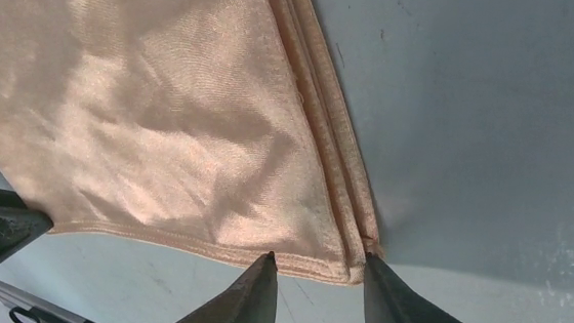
what is distance of the cloth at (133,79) to the camera
No need to be exact. Use a full sentence.
Measured from the camera, the cloth is 159 mm away.
How far left/right must the TCP travel to sit in line with the cloth? No need to be exact. Use a full sentence.
For the fingers to line up with the cloth, the hand should shift 67 mm to the left.
